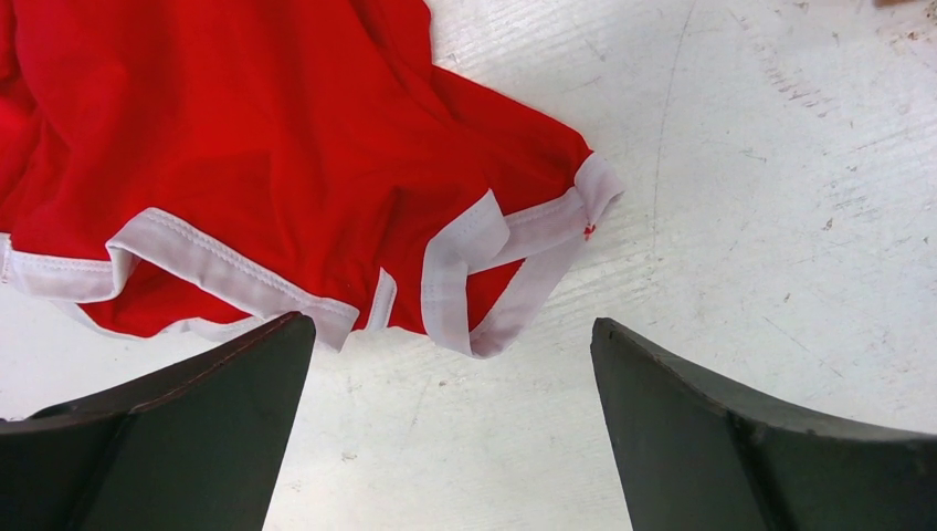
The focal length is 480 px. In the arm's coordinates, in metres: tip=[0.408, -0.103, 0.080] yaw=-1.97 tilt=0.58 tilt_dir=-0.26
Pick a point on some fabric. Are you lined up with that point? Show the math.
Fabric: at (259, 172)
Spot straight below the gripper: (467, 272)
Offset right in the image ≈ -0.086 m
Offset up in the image ≈ 0.041 m
Image right, in the arm's axes = (cos(yaw), sin(yaw)) = (cos(-1.97), sin(-1.97)) = (-0.389, -0.921)
Image up, in the arm's axes = (-sin(yaw), cos(yaw)) = (0.921, -0.389)
Move = offset right × image right + offset up × image up = -0.086 × (-0.389, -0.921) + 0.041 × (0.921, -0.389) = (0.071, 0.063) m
Goal = tip + move = (0.408, -0.103) + (0.071, 0.063) = (0.479, -0.040) m
Distance to move = √(0.071² + 0.063²) = 0.095 m
Lined up (within 0.02 m)? 0.095 ≥ 0.02, so no
